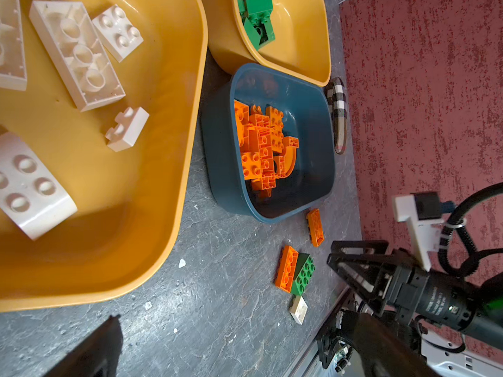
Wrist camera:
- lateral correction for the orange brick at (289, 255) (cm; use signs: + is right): +8.3
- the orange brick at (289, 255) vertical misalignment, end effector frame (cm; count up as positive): -17.2
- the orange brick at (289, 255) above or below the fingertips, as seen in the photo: above
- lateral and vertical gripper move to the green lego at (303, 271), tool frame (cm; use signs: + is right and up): (+11.2, -20.8)
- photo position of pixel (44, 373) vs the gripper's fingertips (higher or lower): lower
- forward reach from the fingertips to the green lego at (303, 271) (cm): 24.3
